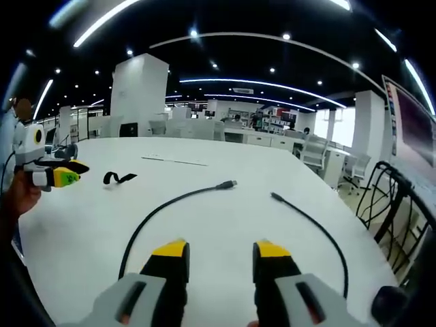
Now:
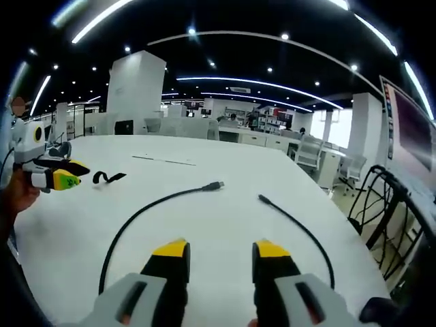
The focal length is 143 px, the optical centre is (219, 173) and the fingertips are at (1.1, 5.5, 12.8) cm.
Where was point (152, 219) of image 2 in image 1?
[167, 217]
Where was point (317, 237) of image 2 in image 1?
[329, 231]
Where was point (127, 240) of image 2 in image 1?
[144, 239]
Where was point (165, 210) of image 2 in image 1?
[181, 208]
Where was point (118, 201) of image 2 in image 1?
[131, 201]
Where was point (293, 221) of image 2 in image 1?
[306, 217]
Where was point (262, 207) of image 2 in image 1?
[274, 205]
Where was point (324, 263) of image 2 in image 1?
[337, 254]
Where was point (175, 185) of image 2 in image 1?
[189, 184]
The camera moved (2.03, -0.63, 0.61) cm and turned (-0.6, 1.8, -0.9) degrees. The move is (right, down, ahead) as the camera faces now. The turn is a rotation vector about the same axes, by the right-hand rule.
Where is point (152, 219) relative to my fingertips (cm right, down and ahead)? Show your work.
Match in image 1: (167, 217)
Lens distortion: too large to triangulate
Estimated depth ≈ 21.5 cm
Right of the camera ≈ -11.4 cm
Down from the camera ≈ 7.9 cm
From the fingertips = (right, down, depth) - fingertips = (-11.4, 7.9, 21.5) - (1.1, 5.5, 12.8) = (-12.5, 2.4, 8.7) cm
Between the fingers? no
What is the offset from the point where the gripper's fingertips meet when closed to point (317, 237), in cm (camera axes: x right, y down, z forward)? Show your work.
Match in image 1: (329, 231)
Lens distortion: too large to triangulate
Estimated depth ≈ 19.5 cm
Right of the camera ≈ 17.8 cm
Down from the camera ≈ 11.6 cm
From the fingertips = (right, down, depth) - fingertips = (17.8, 11.6, 19.5) - (1.1, 5.5, 12.8) = (16.7, 6.1, 6.7) cm
Between the fingers? no
